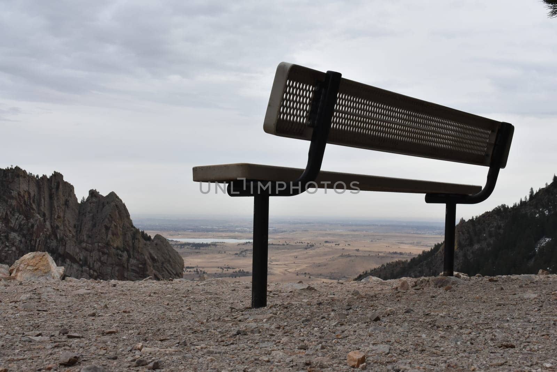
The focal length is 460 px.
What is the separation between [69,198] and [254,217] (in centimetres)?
2891

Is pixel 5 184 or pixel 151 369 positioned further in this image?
pixel 5 184

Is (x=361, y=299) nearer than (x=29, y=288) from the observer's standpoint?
Yes

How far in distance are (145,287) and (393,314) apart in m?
2.71

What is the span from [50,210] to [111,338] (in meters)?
28.2

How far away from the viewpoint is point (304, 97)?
9.98 ft

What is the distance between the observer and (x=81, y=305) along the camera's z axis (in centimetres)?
372

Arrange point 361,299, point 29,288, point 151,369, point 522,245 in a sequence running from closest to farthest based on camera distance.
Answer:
point 151,369, point 361,299, point 29,288, point 522,245

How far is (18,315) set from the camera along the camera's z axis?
3.31 meters

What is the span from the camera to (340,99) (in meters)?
3.25

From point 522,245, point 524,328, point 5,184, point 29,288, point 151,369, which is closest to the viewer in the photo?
point 151,369

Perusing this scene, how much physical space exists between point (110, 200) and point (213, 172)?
86.6 ft

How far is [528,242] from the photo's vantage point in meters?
22.3

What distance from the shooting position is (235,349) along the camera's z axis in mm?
2424

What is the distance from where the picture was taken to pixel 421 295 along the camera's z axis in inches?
148

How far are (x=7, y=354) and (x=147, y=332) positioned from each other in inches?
30.2

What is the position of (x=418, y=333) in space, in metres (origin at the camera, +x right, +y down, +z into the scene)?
(0.79, 0.83, 2.58)

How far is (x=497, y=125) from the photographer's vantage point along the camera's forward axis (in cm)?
477

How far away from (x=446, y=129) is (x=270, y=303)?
229cm

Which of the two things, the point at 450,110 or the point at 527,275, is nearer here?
the point at 450,110

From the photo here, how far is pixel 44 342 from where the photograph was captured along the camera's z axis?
103 inches

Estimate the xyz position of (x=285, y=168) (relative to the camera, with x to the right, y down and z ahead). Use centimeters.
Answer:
(5, -13, 324)

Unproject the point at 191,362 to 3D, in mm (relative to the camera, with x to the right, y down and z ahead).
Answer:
(-426, 858, 2225)
